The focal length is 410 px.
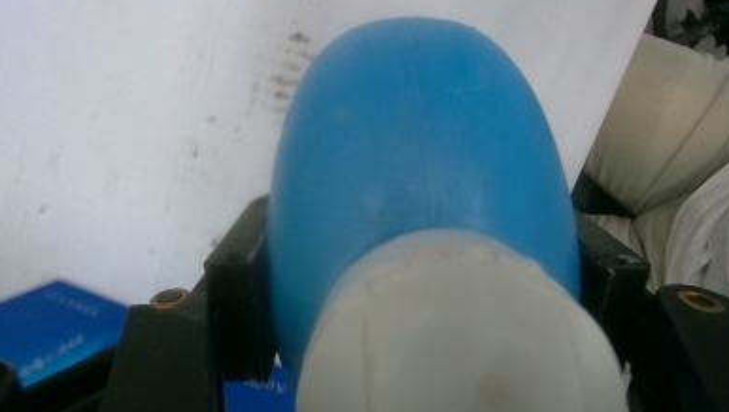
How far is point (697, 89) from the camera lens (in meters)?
0.40

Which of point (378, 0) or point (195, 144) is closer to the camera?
point (378, 0)

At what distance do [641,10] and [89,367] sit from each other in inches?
14.58

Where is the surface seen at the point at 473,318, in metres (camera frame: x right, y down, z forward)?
(0.014, 0.014, 0.052)

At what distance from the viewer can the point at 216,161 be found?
331mm

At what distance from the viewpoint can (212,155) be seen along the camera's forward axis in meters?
0.33

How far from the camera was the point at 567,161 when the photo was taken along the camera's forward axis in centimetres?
31.2

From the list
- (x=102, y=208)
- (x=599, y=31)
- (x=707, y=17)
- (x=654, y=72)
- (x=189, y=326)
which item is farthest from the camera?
(x=707, y=17)

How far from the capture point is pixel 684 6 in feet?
2.31

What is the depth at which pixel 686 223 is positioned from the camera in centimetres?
40.9

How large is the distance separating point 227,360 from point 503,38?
299 millimetres

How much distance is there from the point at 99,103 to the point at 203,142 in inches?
3.61

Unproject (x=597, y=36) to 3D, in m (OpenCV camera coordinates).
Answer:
(0.170, -0.123, 0.295)

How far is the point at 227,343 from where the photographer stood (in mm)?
77

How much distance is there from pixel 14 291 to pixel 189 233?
17.8 cm

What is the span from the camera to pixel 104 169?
339 millimetres

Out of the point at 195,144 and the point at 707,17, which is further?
the point at 707,17
